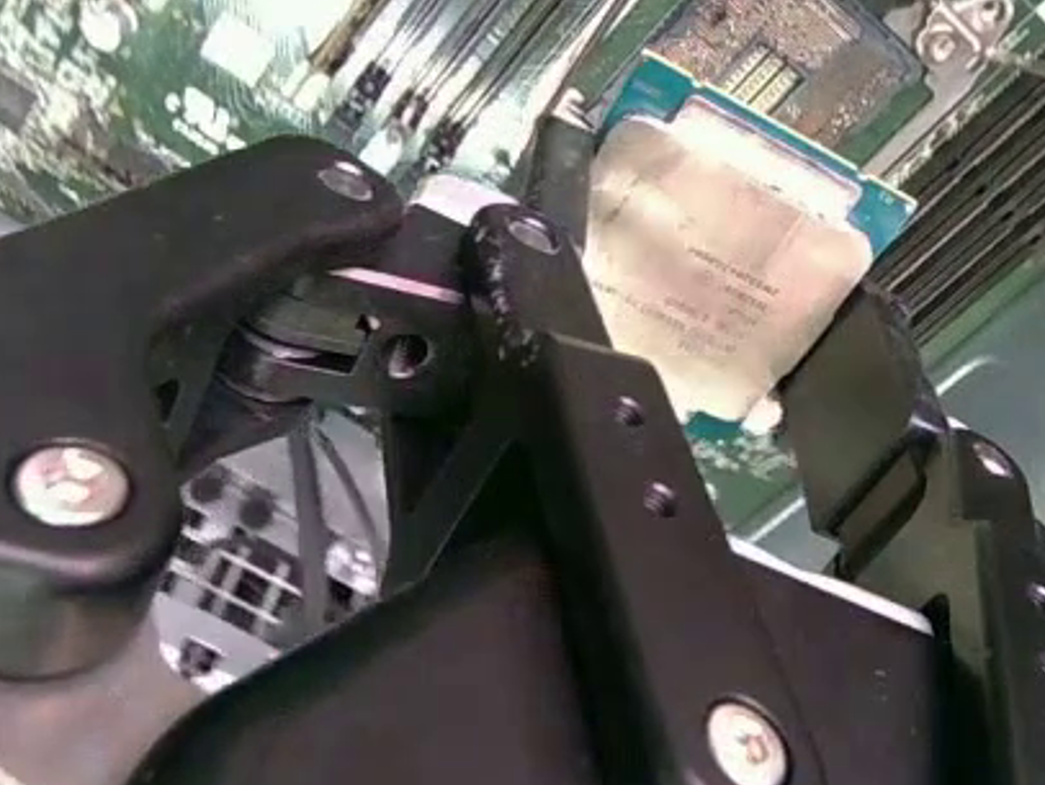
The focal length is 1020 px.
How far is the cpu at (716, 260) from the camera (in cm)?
15.3
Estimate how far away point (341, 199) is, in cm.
10.5
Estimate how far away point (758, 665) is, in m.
0.070
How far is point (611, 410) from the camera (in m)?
0.089
